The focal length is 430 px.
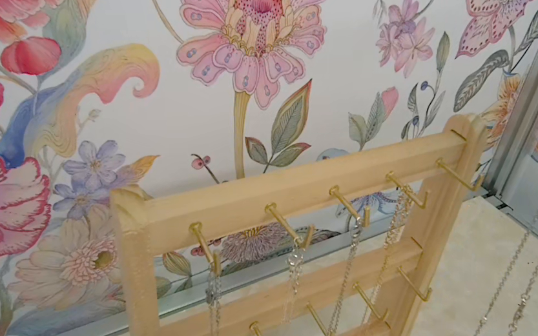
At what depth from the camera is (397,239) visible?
13.80 inches

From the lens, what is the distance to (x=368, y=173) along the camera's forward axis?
24.4 centimetres

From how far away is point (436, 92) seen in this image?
57.3 centimetres

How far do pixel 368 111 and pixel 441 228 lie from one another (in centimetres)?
24.4

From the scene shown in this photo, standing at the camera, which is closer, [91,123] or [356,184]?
[356,184]

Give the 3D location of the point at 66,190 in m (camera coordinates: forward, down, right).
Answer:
(0.389, 0.019, -0.177)

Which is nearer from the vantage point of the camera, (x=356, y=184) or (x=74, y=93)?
(x=356, y=184)

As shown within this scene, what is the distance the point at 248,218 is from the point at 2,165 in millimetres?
243

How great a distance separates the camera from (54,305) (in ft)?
1.467

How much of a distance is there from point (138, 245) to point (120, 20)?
20.8 centimetres

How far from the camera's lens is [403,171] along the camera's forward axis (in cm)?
25.8

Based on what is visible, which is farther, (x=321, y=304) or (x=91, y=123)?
(x=91, y=123)

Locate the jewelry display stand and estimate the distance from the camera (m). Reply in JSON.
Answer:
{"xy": [241, 204], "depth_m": 0.213}

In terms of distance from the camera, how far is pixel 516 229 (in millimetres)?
641

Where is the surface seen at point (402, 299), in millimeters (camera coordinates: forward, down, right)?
(351, 101, 111)

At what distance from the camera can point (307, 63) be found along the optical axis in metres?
0.442

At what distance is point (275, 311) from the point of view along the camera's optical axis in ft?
0.909

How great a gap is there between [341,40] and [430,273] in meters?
0.240
